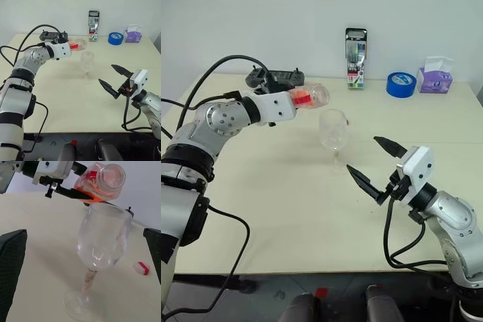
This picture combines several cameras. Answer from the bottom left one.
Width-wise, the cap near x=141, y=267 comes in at 1.5 inches.
